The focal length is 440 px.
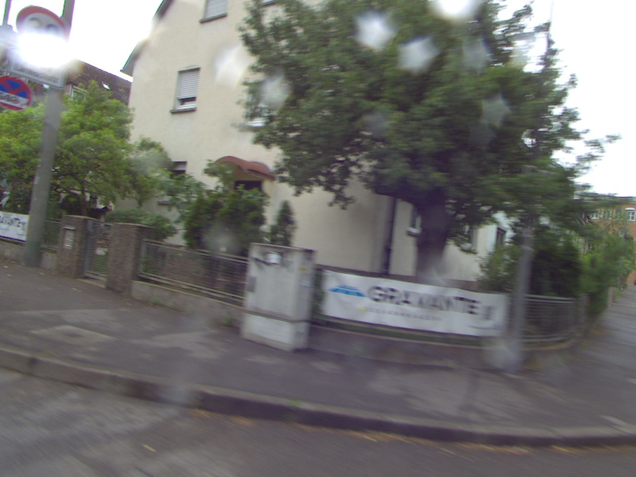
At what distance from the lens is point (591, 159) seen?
6501 millimetres

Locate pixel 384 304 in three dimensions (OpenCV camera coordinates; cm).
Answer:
(84, 79, 545)

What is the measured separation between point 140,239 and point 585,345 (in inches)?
339

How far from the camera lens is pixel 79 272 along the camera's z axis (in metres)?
9.03

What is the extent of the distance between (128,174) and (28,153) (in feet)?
11.2

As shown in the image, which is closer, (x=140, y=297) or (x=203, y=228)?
(x=203, y=228)

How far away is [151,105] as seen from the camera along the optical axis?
48.5 ft

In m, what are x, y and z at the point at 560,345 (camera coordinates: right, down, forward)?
(3.77, 1.59, 6.53)

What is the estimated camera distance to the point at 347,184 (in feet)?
29.0

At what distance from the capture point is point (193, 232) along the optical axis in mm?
7178

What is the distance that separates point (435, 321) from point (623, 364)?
4.14 metres

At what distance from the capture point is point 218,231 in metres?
6.86

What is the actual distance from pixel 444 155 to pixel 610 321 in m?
11.7

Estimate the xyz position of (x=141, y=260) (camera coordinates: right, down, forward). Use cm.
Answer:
(-301, 36, 792)

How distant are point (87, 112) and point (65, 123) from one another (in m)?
1.57

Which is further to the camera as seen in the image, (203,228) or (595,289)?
(595,289)

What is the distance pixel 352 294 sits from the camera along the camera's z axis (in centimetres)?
556

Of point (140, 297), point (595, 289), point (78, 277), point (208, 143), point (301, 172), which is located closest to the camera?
point (301, 172)

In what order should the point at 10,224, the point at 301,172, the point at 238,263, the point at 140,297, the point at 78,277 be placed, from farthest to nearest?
the point at 10,224 → the point at 78,277 → the point at 140,297 → the point at 238,263 → the point at 301,172

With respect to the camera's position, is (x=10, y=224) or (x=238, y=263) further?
(x=10, y=224)

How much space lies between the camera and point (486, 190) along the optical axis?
16.8 feet

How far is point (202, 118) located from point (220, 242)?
24.1ft

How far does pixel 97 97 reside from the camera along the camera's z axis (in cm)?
1158
